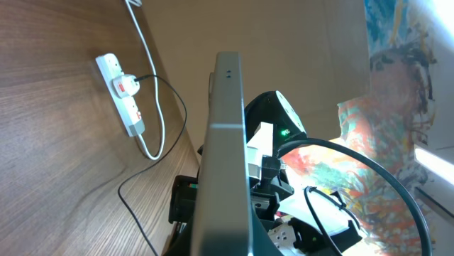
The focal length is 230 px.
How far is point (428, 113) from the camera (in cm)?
255.6
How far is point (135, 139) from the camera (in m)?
0.600
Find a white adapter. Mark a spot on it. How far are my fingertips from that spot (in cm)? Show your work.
Where the fingertips would meet: pixel (225, 210), depth ≈ 9.5 cm
White adapter: pixel (123, 87), depth ≈ 51.9 cm
Ahead = object depth - fingertip depth = 51.9 - 9.5 = 42.4 cm
Right of the fingertips ≈ -23.4 cm
Down from the fingertips ≈ -12.6 cm
Total distance = √(ahead² + right² + down²) = √(42.4² + (-23.4)² + (-12.6)²) = 50.0 cm
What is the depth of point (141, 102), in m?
0.675
